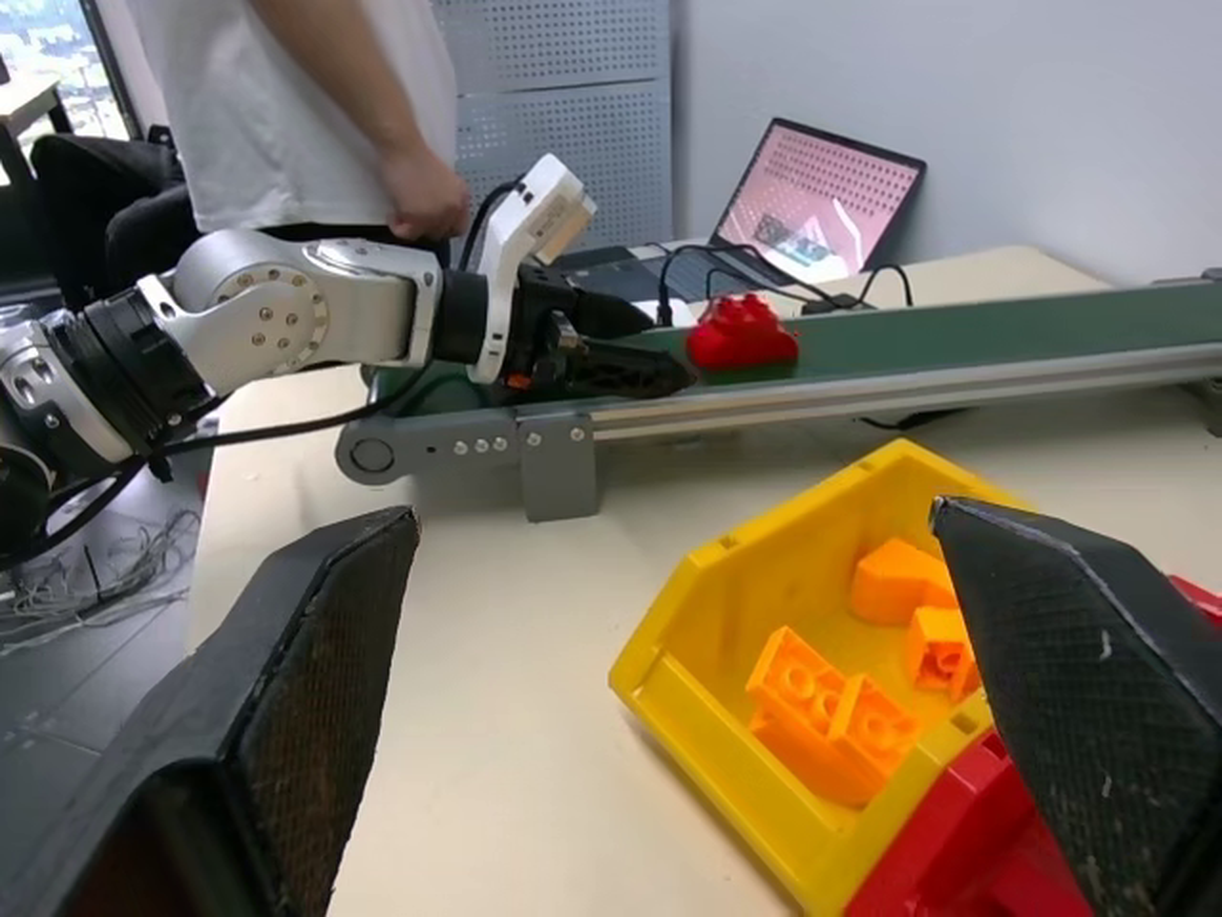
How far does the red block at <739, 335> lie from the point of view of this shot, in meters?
0.434
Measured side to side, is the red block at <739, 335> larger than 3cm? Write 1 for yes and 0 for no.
1
